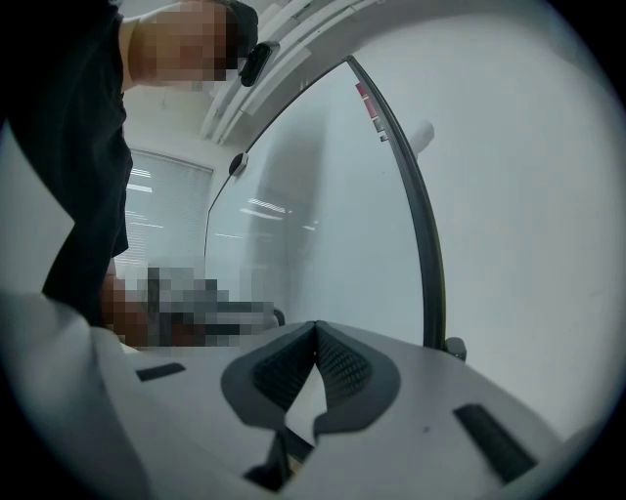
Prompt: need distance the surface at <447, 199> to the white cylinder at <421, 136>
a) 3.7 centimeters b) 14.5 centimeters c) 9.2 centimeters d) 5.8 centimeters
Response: c

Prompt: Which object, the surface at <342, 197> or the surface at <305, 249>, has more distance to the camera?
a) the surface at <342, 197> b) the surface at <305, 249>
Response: b

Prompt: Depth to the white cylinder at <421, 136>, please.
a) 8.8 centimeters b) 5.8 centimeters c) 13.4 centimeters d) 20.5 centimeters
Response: c

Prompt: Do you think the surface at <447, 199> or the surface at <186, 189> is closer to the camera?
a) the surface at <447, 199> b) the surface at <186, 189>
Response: a

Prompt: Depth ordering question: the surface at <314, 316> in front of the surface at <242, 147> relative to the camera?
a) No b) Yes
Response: b

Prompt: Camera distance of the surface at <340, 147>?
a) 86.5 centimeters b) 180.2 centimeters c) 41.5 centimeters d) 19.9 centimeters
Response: d

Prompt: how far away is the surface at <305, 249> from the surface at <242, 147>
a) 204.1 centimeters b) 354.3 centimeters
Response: a

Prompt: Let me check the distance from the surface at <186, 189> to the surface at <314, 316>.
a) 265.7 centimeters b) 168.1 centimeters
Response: b

